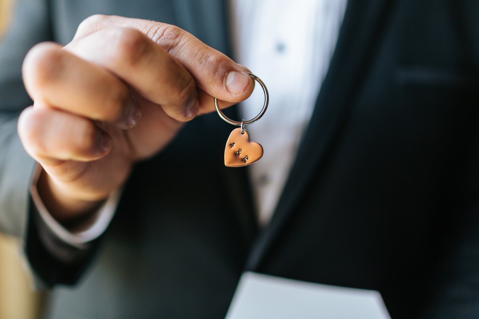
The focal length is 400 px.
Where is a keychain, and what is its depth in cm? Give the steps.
Location: (242, 136)
Opposite edges: (236, 166), (254, 75)
Span in pixels = √((254 − 236)² + (166 − 75)²) = 93 px
Real span ≈ 5.2 cm
Depth = focal length × real span / span in pixels = 400 × 5.2 / 93 = 22.4 cm
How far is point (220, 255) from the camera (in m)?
0.33
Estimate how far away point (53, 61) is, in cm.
15.2
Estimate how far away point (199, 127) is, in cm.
31.8
